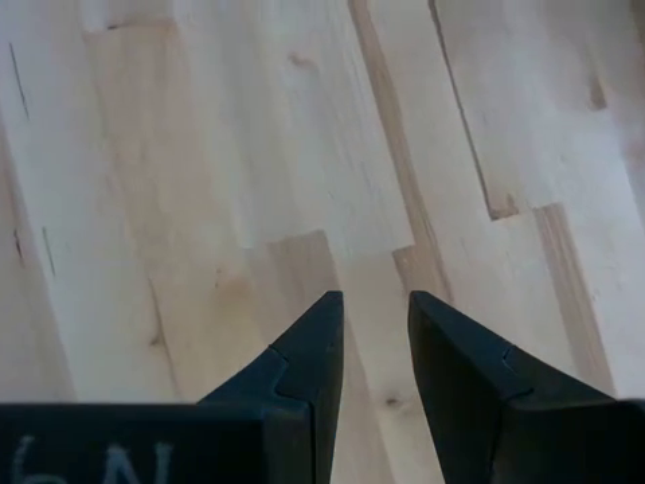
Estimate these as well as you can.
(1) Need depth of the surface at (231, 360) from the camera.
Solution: 21.6 centimetres
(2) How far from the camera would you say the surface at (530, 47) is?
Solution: 23.8 centimetres
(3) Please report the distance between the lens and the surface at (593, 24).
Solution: 24.2 centimetres
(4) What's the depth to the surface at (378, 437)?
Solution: 22.0 centimetres
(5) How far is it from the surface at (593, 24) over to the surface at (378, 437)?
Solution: 25.7 centimetres
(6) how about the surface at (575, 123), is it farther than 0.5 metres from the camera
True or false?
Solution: false
